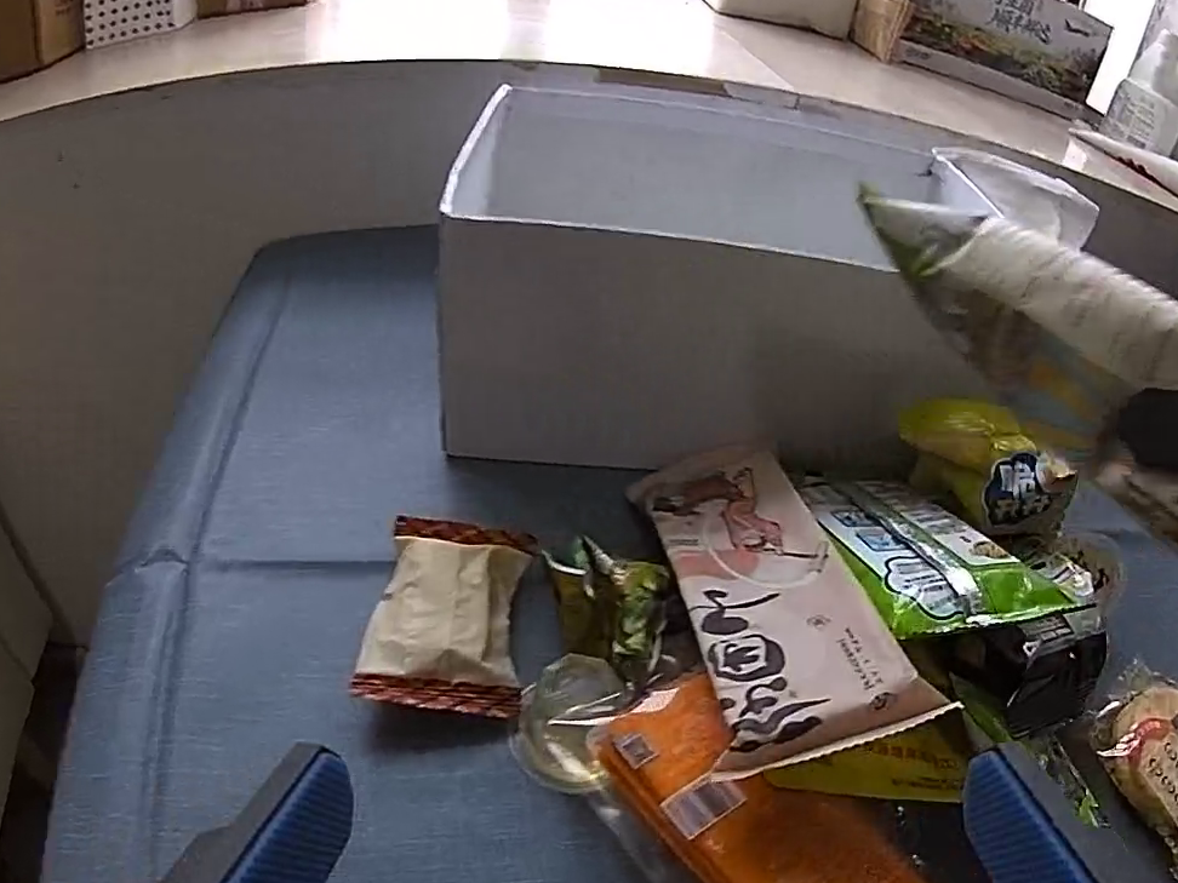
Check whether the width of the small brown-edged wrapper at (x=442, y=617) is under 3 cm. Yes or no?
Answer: no
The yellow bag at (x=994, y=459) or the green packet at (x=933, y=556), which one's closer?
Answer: The green packet is closer to the camera.
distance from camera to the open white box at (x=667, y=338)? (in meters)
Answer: The depth is 0.30 m.
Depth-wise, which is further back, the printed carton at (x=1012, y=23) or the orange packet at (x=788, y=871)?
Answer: The printed carton is the farther one.
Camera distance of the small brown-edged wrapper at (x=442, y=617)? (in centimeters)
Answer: 25 cm, roughly.
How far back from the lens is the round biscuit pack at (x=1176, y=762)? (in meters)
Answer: Around 0.26 m.
